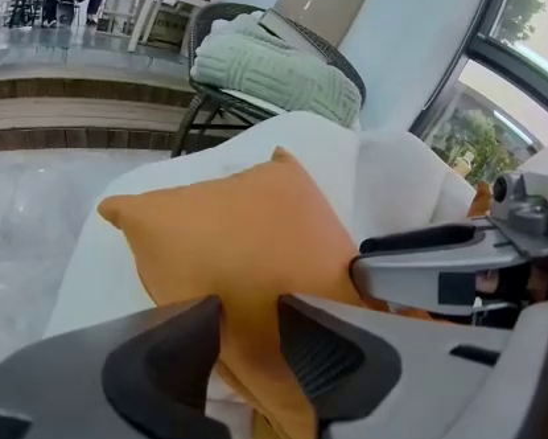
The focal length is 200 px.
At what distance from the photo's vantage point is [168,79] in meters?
0.875

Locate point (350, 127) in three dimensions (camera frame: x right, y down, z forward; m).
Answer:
(0.166, -0.192, 0.388)

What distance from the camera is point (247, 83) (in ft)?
1.068

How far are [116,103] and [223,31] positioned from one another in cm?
73.3

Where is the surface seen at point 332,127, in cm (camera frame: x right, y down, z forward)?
(10.5, -15.9, 32.5)

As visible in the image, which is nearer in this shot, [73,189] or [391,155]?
[391,155]

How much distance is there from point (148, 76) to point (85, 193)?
77.1 cm

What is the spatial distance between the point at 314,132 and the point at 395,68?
56.0 cm

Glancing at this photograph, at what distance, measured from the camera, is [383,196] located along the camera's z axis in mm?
355

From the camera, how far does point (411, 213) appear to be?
365 mm

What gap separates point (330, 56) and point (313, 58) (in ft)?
1.032

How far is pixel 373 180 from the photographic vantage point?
1.154ft

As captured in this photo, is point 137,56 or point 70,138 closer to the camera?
point 70,138

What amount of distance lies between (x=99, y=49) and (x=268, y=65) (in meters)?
1.461

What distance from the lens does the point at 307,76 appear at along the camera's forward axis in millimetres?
330

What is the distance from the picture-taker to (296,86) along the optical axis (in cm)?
32.7

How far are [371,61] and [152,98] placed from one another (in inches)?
41.43

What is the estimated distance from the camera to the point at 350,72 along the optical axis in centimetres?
57.0

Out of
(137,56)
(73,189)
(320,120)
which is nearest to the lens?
(320,120)

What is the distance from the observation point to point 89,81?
0.567 m

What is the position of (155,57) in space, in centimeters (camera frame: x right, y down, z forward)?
(-79.5, -111.0, 96.3)

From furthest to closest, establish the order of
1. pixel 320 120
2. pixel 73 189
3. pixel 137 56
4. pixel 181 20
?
1. pixel 181 20
2. pixel 137 56
3. pixel 73 189
4. pixel 320 120

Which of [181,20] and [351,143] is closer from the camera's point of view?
[351,143]
